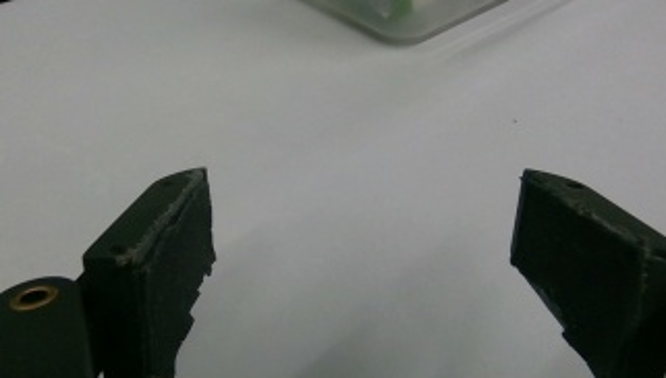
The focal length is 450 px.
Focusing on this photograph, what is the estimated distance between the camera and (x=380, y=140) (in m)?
0.208

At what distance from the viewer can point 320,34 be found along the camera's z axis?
0.904 ft

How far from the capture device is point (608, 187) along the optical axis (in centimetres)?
18.5

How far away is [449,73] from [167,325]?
211mm

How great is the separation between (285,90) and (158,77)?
0.241 feet

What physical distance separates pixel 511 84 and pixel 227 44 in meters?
0.165

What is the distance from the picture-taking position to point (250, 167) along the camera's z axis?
197 mm

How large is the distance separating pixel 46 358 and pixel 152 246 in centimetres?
2.1

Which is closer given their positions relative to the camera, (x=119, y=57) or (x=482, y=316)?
(x=482, y=316)

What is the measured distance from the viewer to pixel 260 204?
0.183m

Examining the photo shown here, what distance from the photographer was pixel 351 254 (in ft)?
0.543

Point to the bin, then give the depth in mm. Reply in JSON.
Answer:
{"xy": [434, 3], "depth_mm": 245}

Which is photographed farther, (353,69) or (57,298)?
(353,69)

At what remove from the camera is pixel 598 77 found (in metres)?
0.239

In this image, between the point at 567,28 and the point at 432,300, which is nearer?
the point at 432,300

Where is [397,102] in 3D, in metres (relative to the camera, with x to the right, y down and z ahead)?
(0.032, -0.044, 0.227)

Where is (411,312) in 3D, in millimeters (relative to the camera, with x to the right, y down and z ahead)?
(26, 40, 150)

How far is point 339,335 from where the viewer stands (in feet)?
0.476
